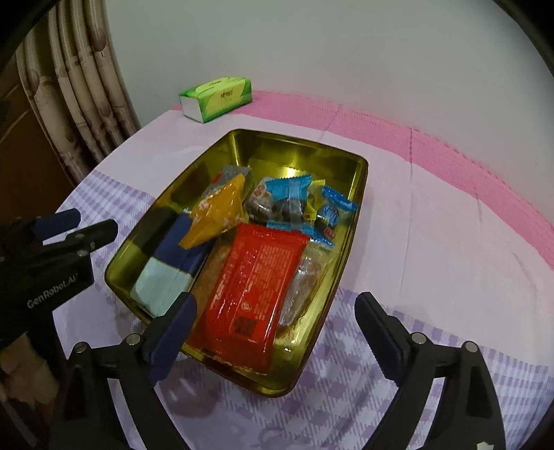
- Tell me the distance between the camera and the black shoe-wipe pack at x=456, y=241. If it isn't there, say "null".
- null
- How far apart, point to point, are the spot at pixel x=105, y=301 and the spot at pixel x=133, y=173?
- 21.9 cm
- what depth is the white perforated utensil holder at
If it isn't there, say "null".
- null
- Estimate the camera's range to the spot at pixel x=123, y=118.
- 70.4 cm
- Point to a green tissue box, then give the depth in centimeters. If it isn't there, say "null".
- x=218, y=97, 35.1 cm
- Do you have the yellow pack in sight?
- yes
